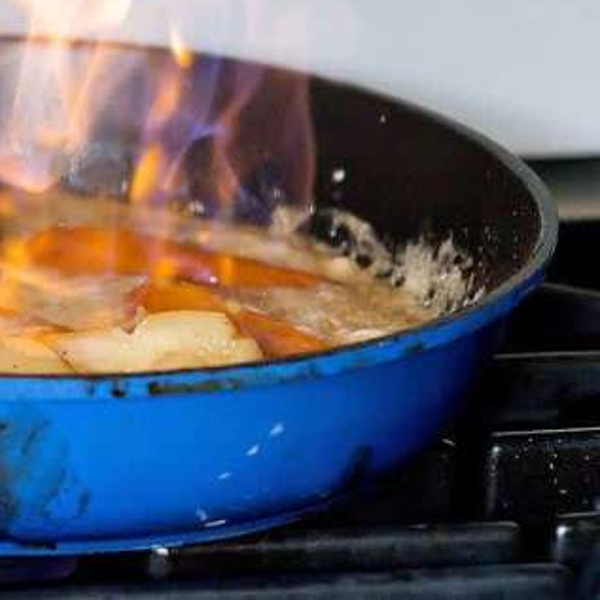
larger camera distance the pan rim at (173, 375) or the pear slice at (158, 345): The pear slice.
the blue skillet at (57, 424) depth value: 26.7 inches.
